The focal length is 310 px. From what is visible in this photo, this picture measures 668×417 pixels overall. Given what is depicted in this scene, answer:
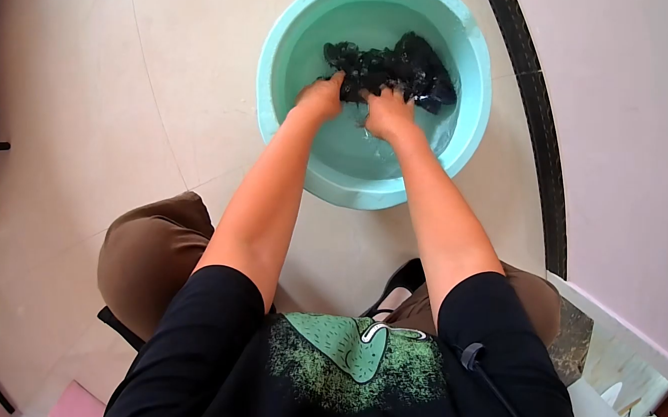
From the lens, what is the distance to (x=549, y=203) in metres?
0.66

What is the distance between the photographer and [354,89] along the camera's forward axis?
509 millimetres

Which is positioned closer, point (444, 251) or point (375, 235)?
point (444, 251)

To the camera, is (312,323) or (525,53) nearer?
(312,323)

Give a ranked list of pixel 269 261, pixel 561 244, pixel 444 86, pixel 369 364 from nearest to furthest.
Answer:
pixel 369 364, pixel 269 261, pixel 444 86, pixel 561 244

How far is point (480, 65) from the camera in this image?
0.43m

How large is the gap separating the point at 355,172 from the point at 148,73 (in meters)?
0.52

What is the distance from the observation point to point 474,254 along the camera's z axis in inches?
12.60

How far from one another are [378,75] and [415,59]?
0.240ft

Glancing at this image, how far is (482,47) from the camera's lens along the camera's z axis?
41.7 centimetres

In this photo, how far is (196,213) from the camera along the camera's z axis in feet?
1.57

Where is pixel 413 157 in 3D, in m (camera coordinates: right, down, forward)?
(0.112, -0.071, 0.421)

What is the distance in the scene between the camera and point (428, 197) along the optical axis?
1.268 ft

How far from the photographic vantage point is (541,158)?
0.63 meters

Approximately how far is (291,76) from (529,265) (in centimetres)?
78.7

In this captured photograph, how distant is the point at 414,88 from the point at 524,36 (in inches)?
12.07

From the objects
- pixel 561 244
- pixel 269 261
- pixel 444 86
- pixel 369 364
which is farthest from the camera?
pixel 561 244

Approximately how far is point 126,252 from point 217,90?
43.9 cm

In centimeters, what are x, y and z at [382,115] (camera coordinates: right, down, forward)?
(7.6, -14.7, 47.0)

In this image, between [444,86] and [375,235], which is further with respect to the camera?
[375,235]

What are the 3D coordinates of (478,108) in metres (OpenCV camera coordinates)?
(0.240, -0.164, 0.454)

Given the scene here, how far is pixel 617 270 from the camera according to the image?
50.5 centimetres

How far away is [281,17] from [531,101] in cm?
57.1
